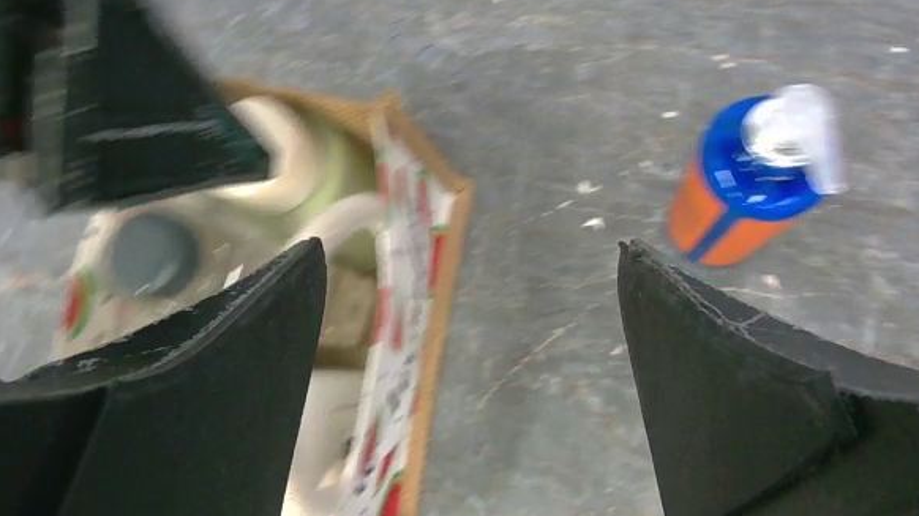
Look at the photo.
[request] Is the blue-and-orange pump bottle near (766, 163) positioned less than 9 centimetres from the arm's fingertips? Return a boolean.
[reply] False
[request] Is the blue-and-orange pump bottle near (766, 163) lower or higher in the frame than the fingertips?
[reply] Higher
